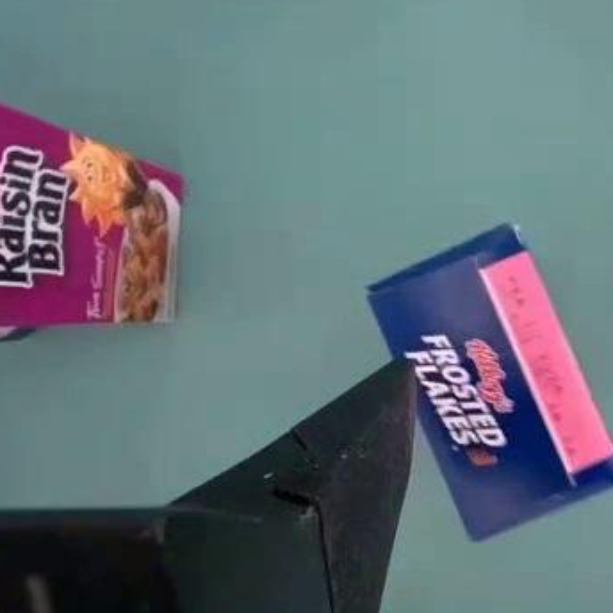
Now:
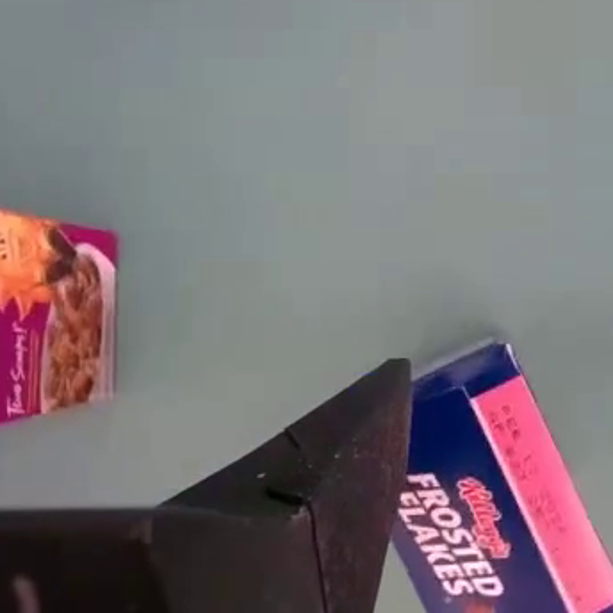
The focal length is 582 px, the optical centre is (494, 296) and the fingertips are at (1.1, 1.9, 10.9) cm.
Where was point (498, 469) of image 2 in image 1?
[504, 333]
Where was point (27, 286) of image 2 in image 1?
[107, 207]
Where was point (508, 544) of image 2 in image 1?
[511, 400]
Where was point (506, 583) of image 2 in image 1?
[508, 435]
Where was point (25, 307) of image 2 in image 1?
[105, 226]
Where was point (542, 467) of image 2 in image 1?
[544, 333]
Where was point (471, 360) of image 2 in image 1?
[481, 238]
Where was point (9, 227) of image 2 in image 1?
[95, 154]
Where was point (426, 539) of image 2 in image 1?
[438, 393]
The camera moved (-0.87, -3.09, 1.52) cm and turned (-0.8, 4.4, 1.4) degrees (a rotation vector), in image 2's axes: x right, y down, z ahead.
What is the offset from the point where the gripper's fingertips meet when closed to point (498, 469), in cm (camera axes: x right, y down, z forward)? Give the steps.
In image 1: (504, 333)
Lens distortion: small
Corrected for the turn = (504, 333) rotated by (0.8, -4.4, -1.4) degrees = (460, 325)
Disparity in y = 325 - 469 = -144 px
Pixels from centre = 325 - 296 = 29 px
Depth = (focal length * move down - pixels from centre * move ahead) / disparity = (582 * (-3.09) - 29 * 1.52) / (-144) = (-1798.38 - 44.08) / (-144) = -1842.46 / (-144) = 12.8 cm
Right of the camera = (x - centre x) * depth / focal length = (498 - 494) * 12.8 / 582 = 0.1 cm
Down from the camera = (y - centre y) * depth / focal length = (469 - 296) * 12.8 / 582 = 3.8 cm
From the fingertips = (right, down, depth) - fingertips = (0.1, 3.8, 12.8) - (1.1, 1.9, 10.9) = (-1.0, 1.9, 1.9) cm
Between the fingers? no
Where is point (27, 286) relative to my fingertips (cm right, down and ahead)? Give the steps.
In image 1: (107, 207)
Lens distortion: small
Corrected for the turn = (107, 207) rotated by (0.8, -4.4, -1.4) degrees = (36, 204)
Disparity in y = 204 - 286 = -82 px
Pixels from centre = 204 - 296 = -92 px
Depth = (focal length * move down - pixels from centre * move ahead) / disparity = (582 * (-3.09) - (-92) * 1.52) / (-82) = (-1798.38 - (-139.84)) / (-82) = -1658.54 / (-82) = 20.2 cm
Right of the camera ≈ -16.4 cm
Down from the camera ≈ -0.4 cm
From the fingertips = (right, down, depth) - fingertips = (-16.4, -0.4, 20.2) - (1.1, 1.9, 10.9) = (-17.5, -2.3, 9.3) cm
Between the fingers? no
